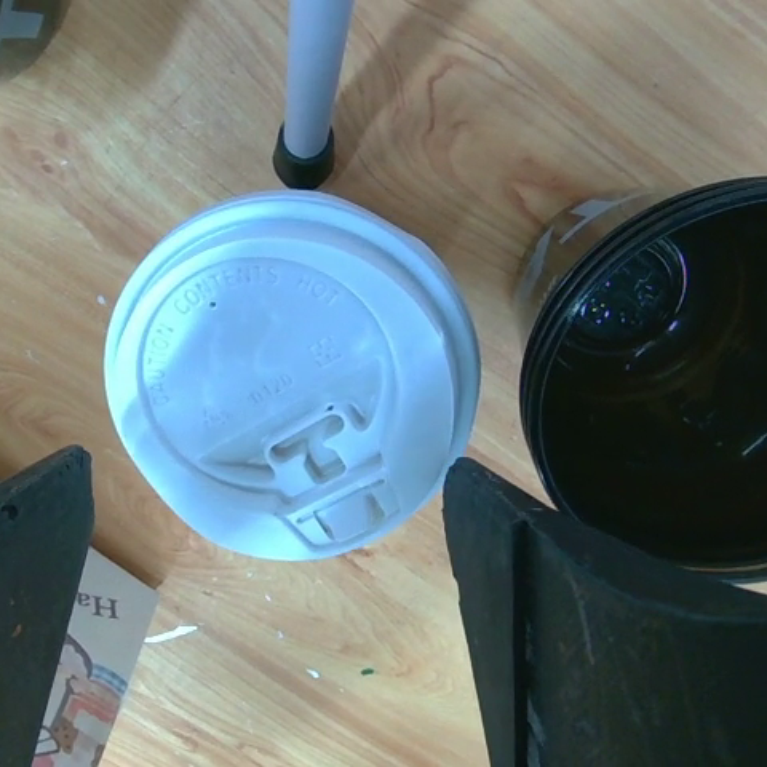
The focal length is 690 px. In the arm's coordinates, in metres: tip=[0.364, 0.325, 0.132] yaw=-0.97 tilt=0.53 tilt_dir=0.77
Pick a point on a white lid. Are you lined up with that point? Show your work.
White lid: pixel (296, 392)
Where the gripper would land: (273, 438)
Error right in the picture ≈ 0.005 m
Error up in the picture ≈ 0.012 m
Picture right, in the arm's axes = (cos(yaw), sin(yaw)) = (cos(-0.97), sin(-0.97)) = (0.565, -0.825)
Picture up, in the arm's axes = (-sin(yaw), cos(yaw)) = (0.825, 0.565)
Move = error right × picture right + error up × picture up = 0.005 × (0.565, -0.825) + 0.012 × (0.825, 0.565) = (0.013, 0.003) m
Target = tip + move = (0.364, 0.325) + (0.013, 0.003) = (0.377, 0.328) m
Length of the move = √(0.013² + 0.003²) = 0.013 m
Lined up (within 0.02 m)? 0.013 < 0.02, so yes
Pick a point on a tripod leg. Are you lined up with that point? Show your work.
Tripod leg: pixel (313, 79)
Where the gripper would land: (273, 438)
Error right in the picture ≈ 0.006 m
Error up in the picture ≈ 0.080 m
Picture right, in the arm's axes = (cos(yaw), sin(yaw)) = (cos(-0.97), sin(-0.97)) = (0.565, -0.825)
Picture up, in the arm's axes = (-sin(yaw), cos(yaw)) = (0.825, 0.565)
Move = error right × picture right + error up × picture up = 0.006 × (0.565, -0.825) + 0.080 × (0.825, 0.565) = (0.069, 0.040) m
Target = tip + move = (0.364, 0.325) + (0.069, 0.040) = (0.433, 0.365) m
Length of the move = √(0.069² + 0.040²) = 0.080 m
Lined up (within 0.02 m)? 0.080 ≥ 0.02, so no
